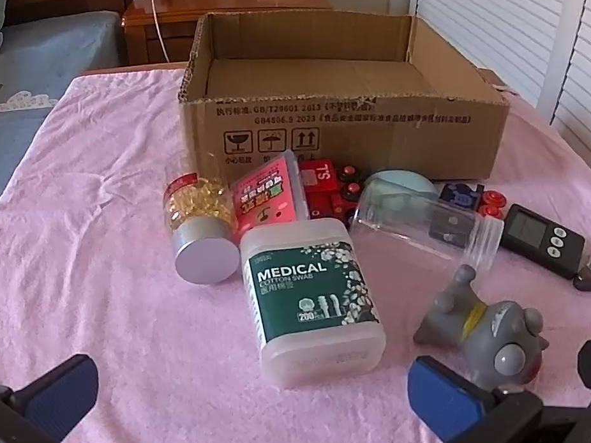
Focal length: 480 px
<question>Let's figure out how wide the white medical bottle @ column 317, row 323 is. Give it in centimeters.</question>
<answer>Just about 6.0 centimeters.</answer>
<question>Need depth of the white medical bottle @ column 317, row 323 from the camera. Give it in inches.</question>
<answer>The depth is 8.9 inches.</answer>
